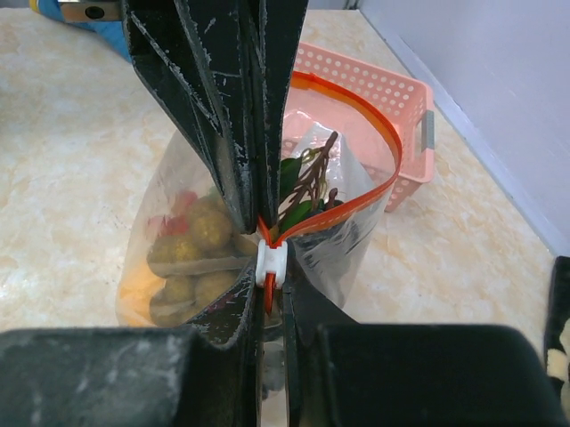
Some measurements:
* **pixel [270, 45] distance from viewpoint (cm):** 9.4
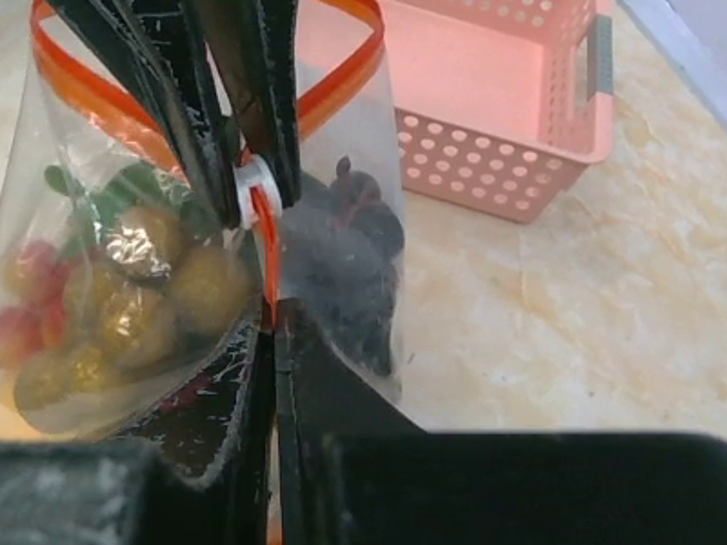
* **pixel [418, 407] distance from viewpoint (cm):** 41.4
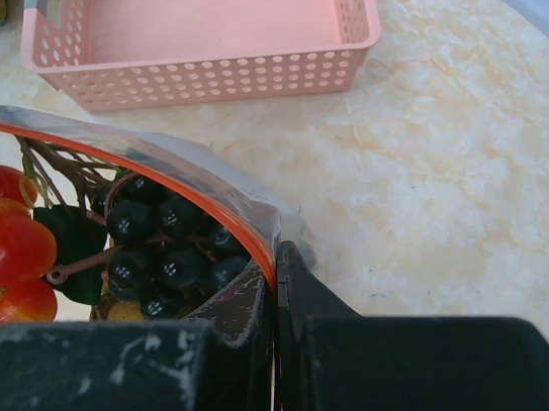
* **pixel [462, 71] distance from viewpoint (cm):** 40.6
